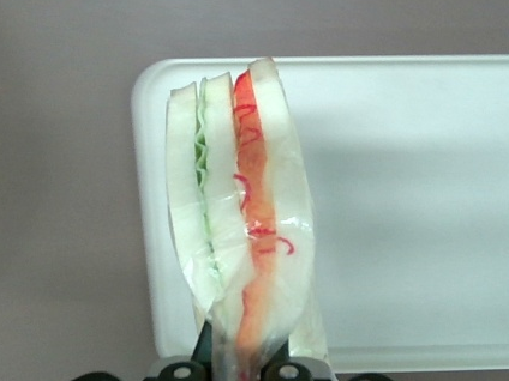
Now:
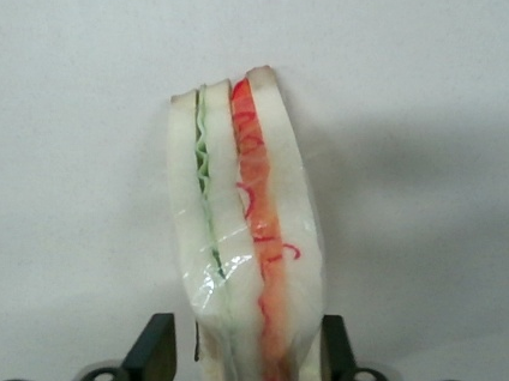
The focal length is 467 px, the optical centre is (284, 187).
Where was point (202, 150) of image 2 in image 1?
moved
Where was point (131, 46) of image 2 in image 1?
[356, 117]
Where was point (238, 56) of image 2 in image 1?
[413, 134]
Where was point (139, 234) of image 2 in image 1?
[331, 221]
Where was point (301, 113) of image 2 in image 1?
[439, 169]
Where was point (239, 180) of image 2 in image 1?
moved
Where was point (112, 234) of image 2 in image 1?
[315, 218]
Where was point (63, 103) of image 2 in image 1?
[309, 141]
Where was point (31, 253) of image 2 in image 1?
hidden
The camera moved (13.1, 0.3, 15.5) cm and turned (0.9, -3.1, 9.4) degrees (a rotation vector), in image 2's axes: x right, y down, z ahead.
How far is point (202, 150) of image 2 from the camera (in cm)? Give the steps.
Match in image 1: it moved, so can't triangulate
Estimated depth ≈ 17.5 cm
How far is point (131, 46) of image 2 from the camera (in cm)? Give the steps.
Match in image 1: (356, 117)
Lens distortion: small
Without the rotation = (356, 117) rotated by (-0.9, 3.1, -9.4) degrees = (370, 111)
Parallax in x = 370 - 131 = 239 px
Pixels from centre = 370 - 284 = 86 px
Depth = (focal length · move right - pixels from centre · move ahead) / parallax = (467 · 13.1 - 86 · 15.5) / 239 = (6117.7 - 1333) / 239 = 4784.7 / 239 = 20.0 cm
